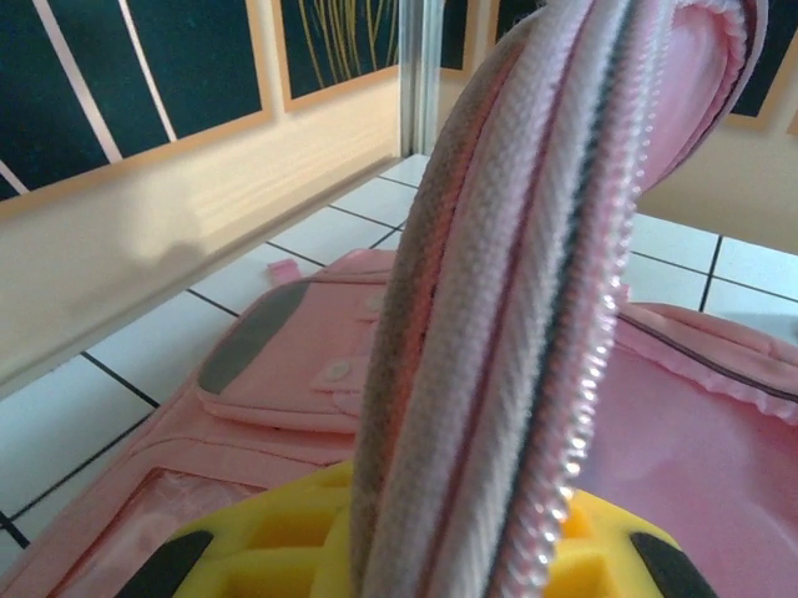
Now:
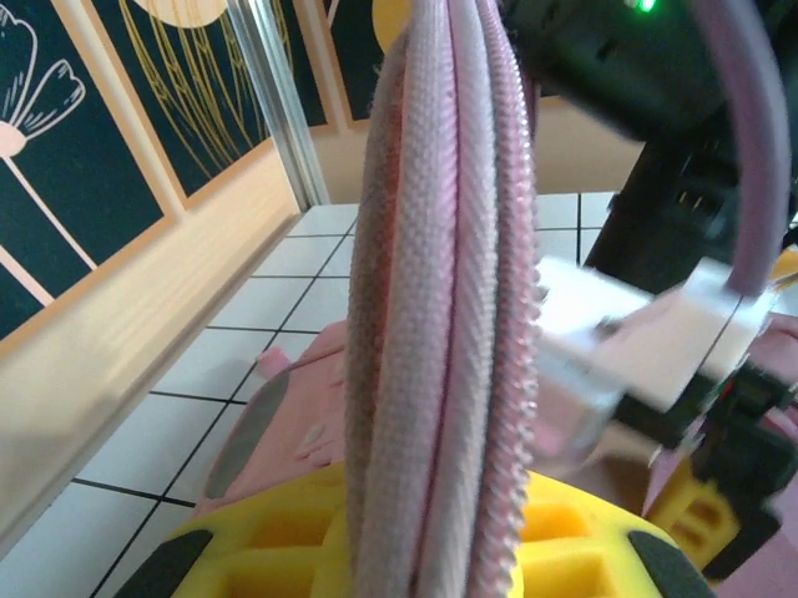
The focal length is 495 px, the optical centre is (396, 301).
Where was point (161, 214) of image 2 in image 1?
[259, 107]
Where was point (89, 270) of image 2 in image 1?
[167, 141]
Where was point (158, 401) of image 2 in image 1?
[193, 302]
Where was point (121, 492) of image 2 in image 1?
[124, 384]
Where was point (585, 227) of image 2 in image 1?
[718, 276]
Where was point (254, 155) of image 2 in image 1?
[375, 78]
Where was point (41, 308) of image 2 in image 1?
[106, 163]
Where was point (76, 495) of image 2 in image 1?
[80, 369]
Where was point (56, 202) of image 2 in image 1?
[156, 55]
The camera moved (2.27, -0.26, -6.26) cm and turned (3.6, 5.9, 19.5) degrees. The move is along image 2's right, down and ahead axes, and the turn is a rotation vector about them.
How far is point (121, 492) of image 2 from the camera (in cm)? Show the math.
Match in image 1: (124, 384)
Lens distortion: small
With the camera's turn undone = (124, 384) rotated by (-3.6, -5.9, -19.5) degrees = (102, 525)
Disparity in y = 525 - 492 = 33 px
Pixels from centre = 525 - 301 = 224 px
Depth = (focal length * move down - pixels from centre * move ahead) / disparity = (495 * (-0.26) - 224 * (-6.26)) / 33 = (-128.7 - (-1402.24)) / 33 = 1273.54 / 33 = 38.6 cm
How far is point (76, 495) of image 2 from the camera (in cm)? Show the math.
Match in image 1: (80, 369)
Lens distortion: small
With the camera's turn undone = (80, 369) rotated by (-3.6, -5.9, -19.5) degrees = (49, 527)
Disparity in y = 527 - 495 = 32 px
Pixels from centre = 527 - 301 = 226 px
Depth = (focal length * move down - pixels from centre * move ahead) / disparity = (495 * (-0.26) - 226 * (-6.26)) / 32 = (-128.7 - (-1414.76)) / 32 = 1286.06 / 32 = 40.2 cm
